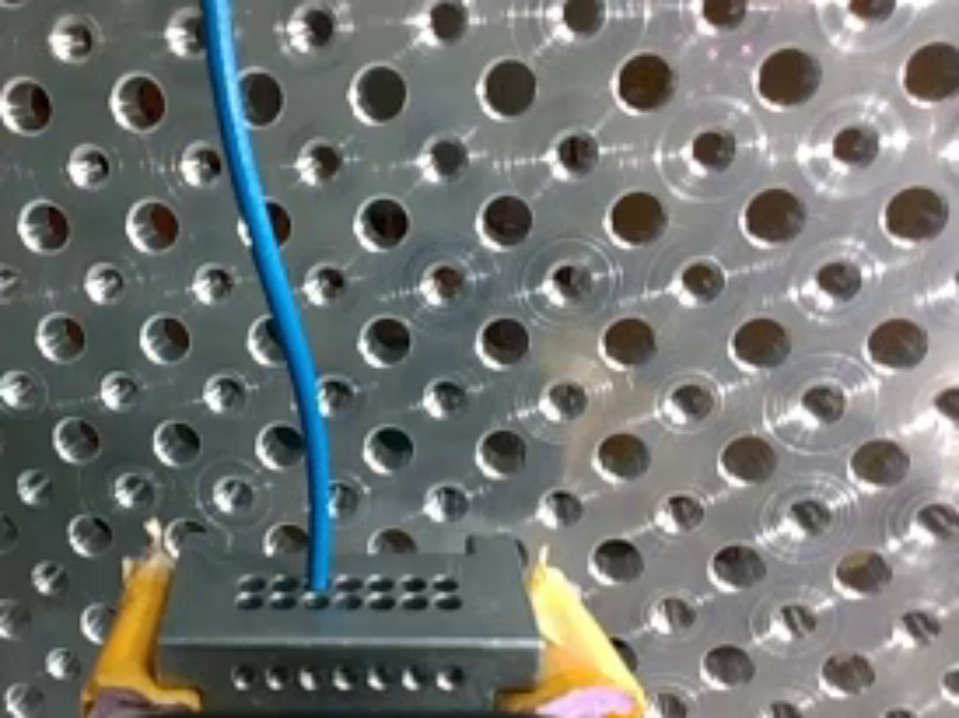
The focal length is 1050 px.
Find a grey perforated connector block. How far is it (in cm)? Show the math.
Position in the image: (414, 639)
Edge pixels: (162, 625), (533, 625)
Size in the image = 533 - 162 = 371 px
Actual size ≈ 4.2 cm
Depth = focal length · actual size / size in the image = 1050 · 4.2 / 371 = 11.9 cm
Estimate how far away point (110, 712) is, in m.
0.121
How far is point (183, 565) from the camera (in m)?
0.133
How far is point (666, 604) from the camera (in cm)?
19.1
